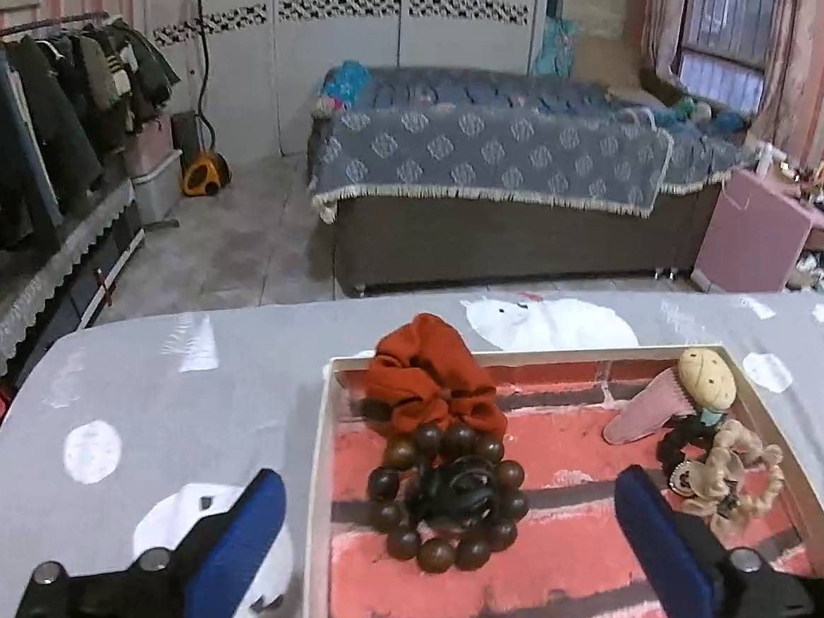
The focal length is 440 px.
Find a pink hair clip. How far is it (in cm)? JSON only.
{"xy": [641, 408], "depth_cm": 30.0}
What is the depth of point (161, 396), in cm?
29.5
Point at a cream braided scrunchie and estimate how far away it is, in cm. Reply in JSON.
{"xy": [740, 473], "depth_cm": 24.2}
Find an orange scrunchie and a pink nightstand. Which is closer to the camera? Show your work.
Orange scrunchie: at (429, 377), depth ≈ 27.5 cm
Pink nightstand: at (765, 228), depth ≈ 141.9 cm
Comparison: 27.5 < 141.9
Closer: orange scrunchie
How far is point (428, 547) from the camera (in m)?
0.22
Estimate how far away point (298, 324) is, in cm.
37.2
